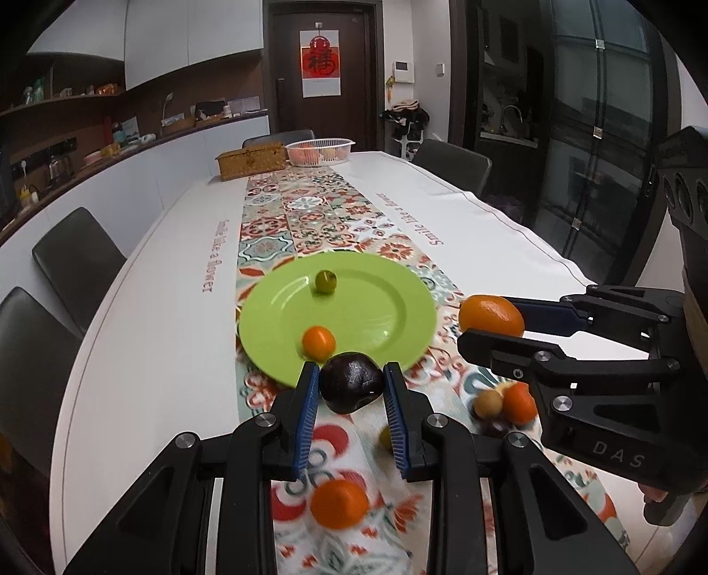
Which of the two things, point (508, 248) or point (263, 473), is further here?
point (508, 248)

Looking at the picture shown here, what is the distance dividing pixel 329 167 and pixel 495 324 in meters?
0.897

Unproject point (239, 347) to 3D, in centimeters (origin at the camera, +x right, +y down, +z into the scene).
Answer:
(-12.3, 5.2, 28.1)

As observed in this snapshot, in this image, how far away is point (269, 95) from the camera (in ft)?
5.208

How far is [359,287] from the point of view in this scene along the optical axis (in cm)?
34.4

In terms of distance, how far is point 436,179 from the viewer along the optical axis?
747 mm

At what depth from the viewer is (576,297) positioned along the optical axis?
4.51 inches

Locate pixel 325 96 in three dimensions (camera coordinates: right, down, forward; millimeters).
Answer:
(-222, -1740, 1837)

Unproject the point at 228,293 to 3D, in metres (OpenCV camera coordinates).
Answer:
(-0.172, -0.010, 0.354)

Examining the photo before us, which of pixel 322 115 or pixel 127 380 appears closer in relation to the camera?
pixel 127 380

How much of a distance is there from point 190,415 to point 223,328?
0.385 feet

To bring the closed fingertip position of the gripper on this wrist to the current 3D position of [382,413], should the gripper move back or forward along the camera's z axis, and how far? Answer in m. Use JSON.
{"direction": "forward", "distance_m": 0.091}

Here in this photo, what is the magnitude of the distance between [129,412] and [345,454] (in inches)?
9.38

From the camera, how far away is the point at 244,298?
345 mm

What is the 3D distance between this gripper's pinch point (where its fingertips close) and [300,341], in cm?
15.7

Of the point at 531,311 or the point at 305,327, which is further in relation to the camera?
the point at 305,327

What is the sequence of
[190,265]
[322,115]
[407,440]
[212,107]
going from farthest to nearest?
[322,115] → [212,107] → [190,265] → [407,440]

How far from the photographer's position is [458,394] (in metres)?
0.230

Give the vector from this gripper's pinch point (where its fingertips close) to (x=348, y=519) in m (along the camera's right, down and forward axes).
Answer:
(-0.002, 0.106, 0.003)

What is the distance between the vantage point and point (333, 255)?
1.234ft

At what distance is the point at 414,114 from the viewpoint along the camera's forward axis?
172.6 cm

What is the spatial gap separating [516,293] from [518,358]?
290 mm

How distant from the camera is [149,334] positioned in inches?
11.60

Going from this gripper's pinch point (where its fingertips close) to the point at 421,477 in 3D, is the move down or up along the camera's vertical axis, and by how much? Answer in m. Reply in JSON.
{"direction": "down", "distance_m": 0.019}

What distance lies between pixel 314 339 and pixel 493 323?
165 mm

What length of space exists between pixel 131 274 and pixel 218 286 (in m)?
0.255

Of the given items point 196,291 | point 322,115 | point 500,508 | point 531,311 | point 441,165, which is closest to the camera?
point 500,508
